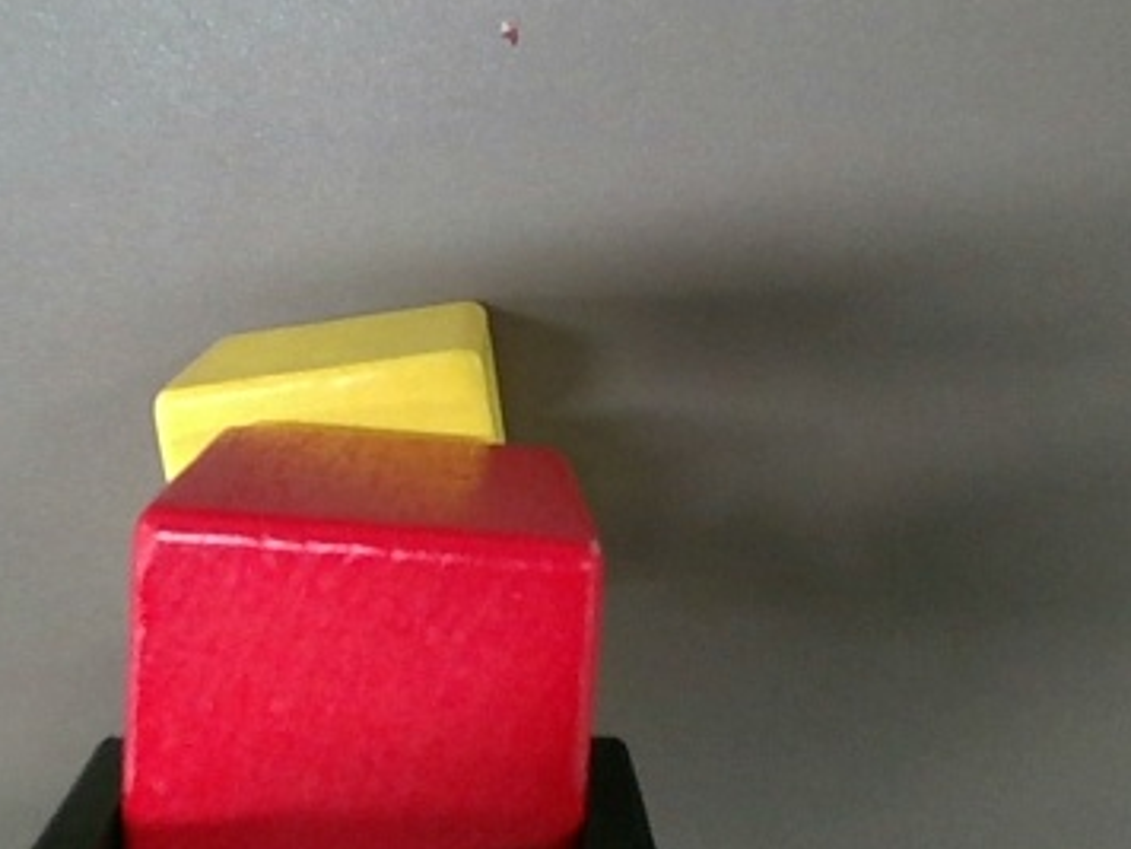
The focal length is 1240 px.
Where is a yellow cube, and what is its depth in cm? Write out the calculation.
Pixel: (338, 379)
Opposite edges: (155, 407), (496, 370)
Size in the image = sqrt((496 - 155)^2 + (407 - 370)^2) = 343 px
Real size ≈ 5.3 cm
Distance = focal length * real size / size in the image = 1240 * 5.3 / 343 = 19.2 cm
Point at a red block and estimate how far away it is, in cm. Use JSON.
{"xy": [363, 691], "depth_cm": 13.1}
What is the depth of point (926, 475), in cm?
22.5
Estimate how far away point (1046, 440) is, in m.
0.223
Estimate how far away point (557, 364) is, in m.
0.223
